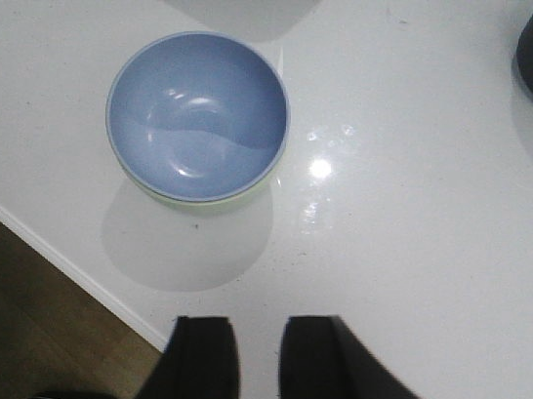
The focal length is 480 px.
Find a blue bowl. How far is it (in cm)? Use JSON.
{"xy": [198, 107], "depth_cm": 41.9}
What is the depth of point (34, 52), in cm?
48.4
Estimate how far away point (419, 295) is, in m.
0.375
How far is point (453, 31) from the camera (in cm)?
49.5
